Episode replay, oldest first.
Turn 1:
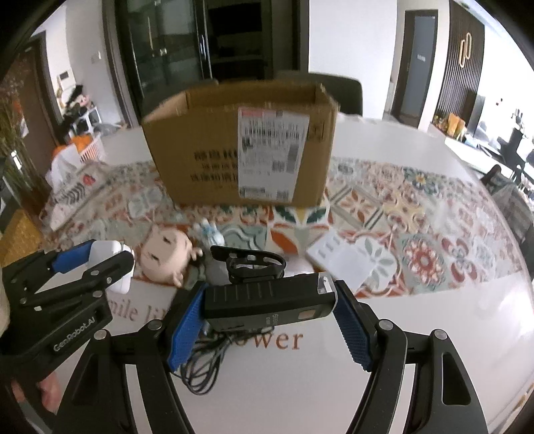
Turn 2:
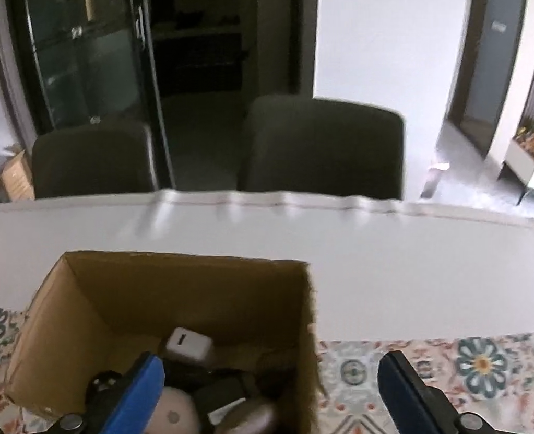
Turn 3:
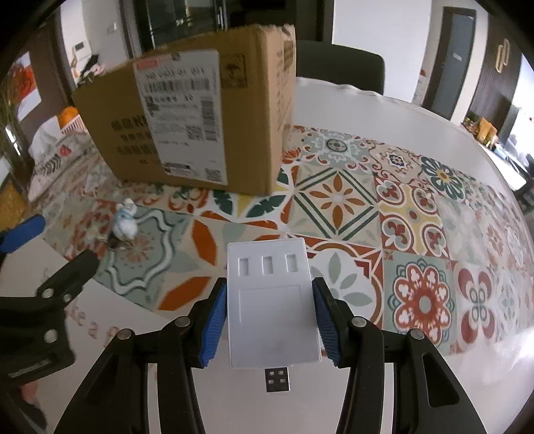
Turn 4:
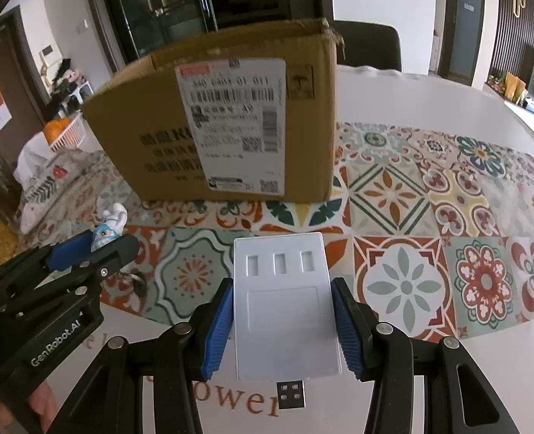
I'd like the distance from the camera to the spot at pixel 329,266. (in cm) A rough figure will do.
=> About 19 centimetres.
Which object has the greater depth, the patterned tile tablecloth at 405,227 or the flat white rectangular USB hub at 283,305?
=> The patterned tile tablecloth.
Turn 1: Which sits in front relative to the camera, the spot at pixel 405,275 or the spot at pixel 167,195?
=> The spot at pixel 405,275.
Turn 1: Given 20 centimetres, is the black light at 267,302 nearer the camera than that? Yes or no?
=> Yes.
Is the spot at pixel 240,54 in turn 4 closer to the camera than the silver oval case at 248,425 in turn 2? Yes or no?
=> Yes.
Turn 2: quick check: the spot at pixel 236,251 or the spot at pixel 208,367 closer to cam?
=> The spot at pixel 208,367.
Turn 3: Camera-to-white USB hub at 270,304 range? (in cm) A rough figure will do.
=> About 11 centimetres.
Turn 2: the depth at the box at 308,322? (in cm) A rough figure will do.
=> About 22 centimetres.
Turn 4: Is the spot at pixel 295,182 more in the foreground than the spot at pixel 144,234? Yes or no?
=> Yes.
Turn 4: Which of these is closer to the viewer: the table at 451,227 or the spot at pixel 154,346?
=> The spot at pixel 154,346.
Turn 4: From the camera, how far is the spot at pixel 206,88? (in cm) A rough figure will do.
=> About 14 centimetres.
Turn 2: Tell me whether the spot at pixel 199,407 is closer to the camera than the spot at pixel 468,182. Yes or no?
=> Yes.
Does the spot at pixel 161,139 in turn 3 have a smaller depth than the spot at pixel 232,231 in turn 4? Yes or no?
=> Yes.
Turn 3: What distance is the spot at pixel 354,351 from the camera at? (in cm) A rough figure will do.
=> About 6 centimetres.
